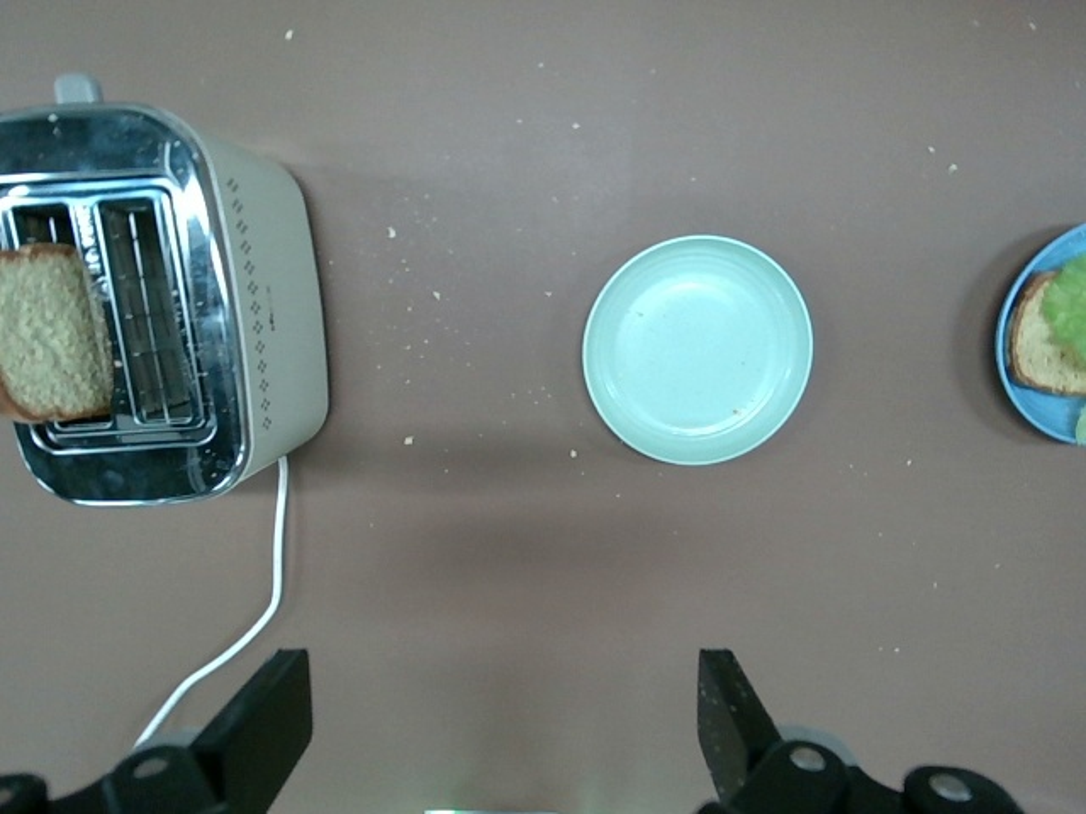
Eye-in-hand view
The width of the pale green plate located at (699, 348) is 197 millimetres.
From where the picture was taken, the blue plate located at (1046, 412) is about 586 millimetres away.
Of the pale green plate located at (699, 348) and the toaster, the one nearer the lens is the toaster.
